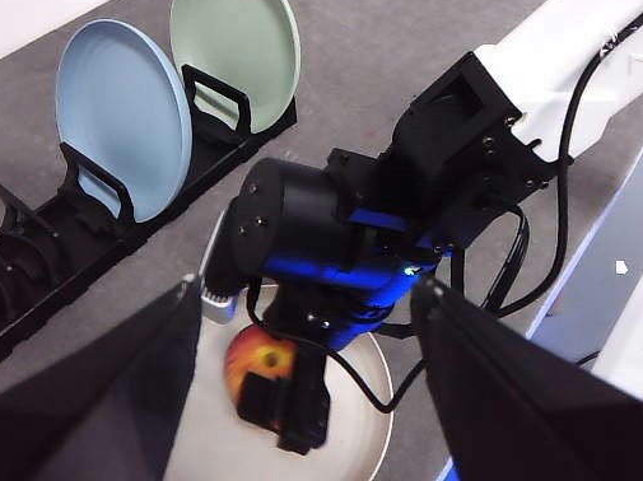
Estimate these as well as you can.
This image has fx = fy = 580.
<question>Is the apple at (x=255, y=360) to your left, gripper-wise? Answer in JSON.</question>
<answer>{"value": true}</answer>
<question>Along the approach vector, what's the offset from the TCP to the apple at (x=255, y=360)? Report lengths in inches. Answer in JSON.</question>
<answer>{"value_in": 10}</answer>
